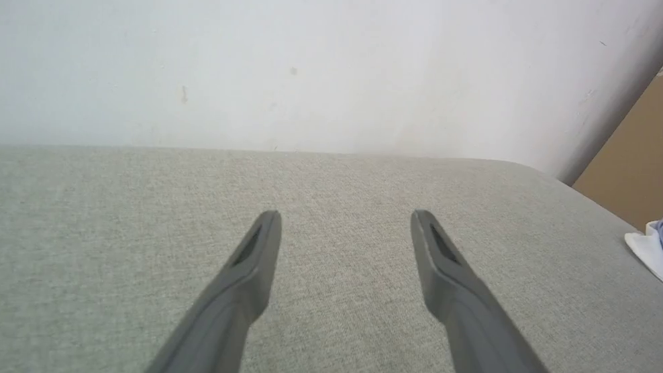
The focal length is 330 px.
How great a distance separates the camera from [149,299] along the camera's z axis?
14.9cm

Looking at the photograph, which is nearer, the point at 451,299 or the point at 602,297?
the point at 451,299

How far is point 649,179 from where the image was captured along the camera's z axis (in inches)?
27.68

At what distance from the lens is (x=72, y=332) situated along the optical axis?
13.2cm

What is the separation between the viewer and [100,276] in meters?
0.155

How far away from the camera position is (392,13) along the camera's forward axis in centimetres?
42.4

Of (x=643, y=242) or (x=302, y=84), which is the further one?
(x=302, y=84)

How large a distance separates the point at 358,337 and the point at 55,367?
113 mm

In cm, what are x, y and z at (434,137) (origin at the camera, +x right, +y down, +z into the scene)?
(18.9, -9.1, 59.6)

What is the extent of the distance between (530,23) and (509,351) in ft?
2.049

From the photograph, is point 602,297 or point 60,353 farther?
point 602,297

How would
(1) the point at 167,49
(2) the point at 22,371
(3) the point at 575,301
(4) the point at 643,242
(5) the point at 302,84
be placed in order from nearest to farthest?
(2) the point at 22,371 < (3) the point at 575,301 < (4) the point at 643,242 < (1) the point at 167,49 < (5) the point at 302,84

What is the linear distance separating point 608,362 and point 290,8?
1.369 ft

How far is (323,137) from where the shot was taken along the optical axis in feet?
1.666

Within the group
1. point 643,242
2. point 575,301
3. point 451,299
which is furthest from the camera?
point 643,242

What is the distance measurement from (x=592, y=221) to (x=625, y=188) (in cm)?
64.1

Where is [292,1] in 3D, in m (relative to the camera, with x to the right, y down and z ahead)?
(-0.045, -0.212, 0.372)

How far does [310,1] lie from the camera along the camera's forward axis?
0.379 meters

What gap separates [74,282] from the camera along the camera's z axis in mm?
150

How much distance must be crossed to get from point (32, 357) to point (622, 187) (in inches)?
41.53

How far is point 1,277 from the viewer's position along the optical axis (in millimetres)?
145

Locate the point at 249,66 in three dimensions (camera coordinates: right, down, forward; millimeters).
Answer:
(-98, -145, 402)

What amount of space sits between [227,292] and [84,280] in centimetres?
11.7
